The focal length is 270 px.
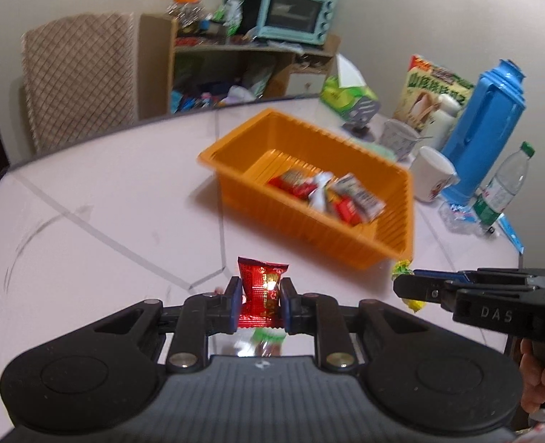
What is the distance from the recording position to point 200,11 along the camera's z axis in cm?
83.2

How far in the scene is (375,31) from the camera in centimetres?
98.8

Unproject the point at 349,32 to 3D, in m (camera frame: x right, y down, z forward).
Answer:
(0.405, -0.966, 1.093)

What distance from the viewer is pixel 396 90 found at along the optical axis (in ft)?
3.507

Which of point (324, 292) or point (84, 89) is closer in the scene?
point (324, 292)

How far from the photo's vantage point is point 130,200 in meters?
0.322

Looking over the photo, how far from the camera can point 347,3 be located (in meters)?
0.999

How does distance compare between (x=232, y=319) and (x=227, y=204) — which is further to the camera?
(x=227, y=204)

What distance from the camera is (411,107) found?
1.997 feet

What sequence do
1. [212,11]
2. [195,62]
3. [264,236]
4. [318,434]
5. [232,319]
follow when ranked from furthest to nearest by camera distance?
[195,62] → [212,11] → [264,236] → [232,319] → [318,434]

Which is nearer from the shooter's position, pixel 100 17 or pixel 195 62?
pixel 100 17

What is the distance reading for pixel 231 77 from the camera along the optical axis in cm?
132.7

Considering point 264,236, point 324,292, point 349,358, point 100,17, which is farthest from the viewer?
point 100,17

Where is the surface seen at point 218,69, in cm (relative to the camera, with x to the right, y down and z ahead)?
(-28.5, -82.2, 127.3)

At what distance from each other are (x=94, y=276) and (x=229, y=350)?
0.165 m

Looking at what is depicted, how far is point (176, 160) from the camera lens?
39.7 centimetres

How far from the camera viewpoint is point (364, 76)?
1162 mm

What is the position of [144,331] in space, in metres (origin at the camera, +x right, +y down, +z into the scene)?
(-0.039, 0.035, 0.072)

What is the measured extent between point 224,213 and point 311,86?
1204 mm

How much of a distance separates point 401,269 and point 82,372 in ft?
0.716

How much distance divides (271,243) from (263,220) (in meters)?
0.036

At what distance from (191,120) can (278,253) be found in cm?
33.9

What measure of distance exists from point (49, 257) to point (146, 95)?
104.6 cm
